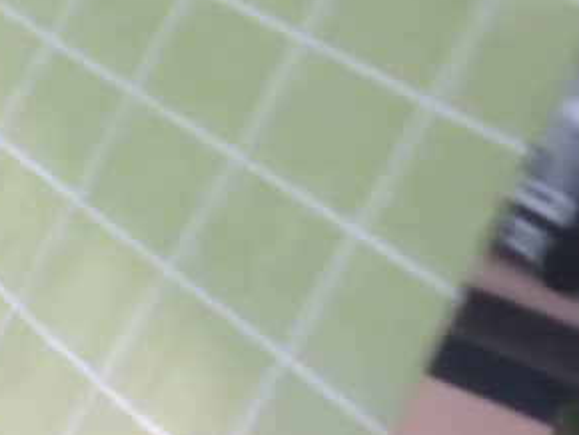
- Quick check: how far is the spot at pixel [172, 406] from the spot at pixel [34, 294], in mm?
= 69
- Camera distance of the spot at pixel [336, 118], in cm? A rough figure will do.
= 35
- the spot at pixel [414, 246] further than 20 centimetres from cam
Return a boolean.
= true
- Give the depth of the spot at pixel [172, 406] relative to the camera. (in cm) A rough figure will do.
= 36
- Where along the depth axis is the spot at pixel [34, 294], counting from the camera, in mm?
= 395
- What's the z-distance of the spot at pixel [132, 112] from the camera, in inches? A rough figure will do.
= 15
